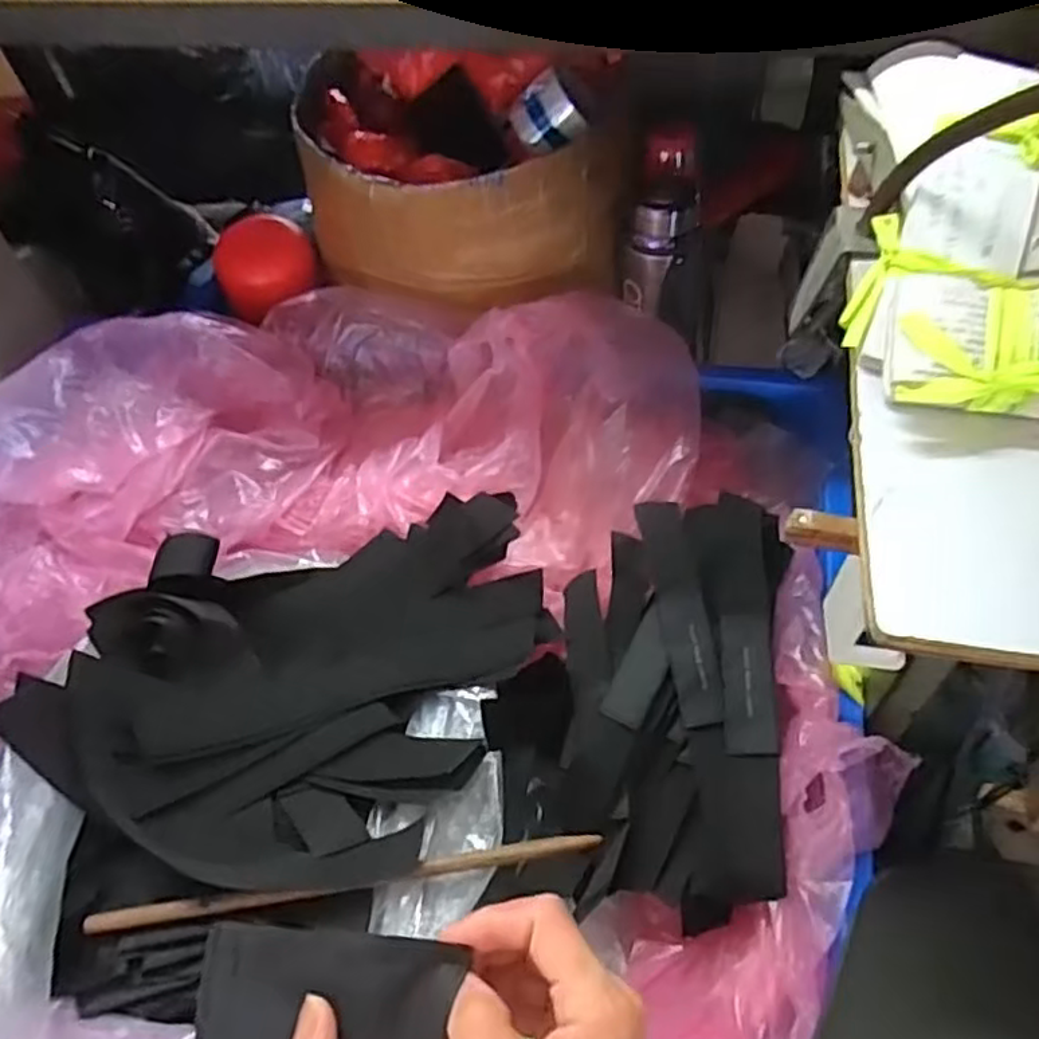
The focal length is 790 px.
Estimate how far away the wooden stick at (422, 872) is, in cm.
54.5
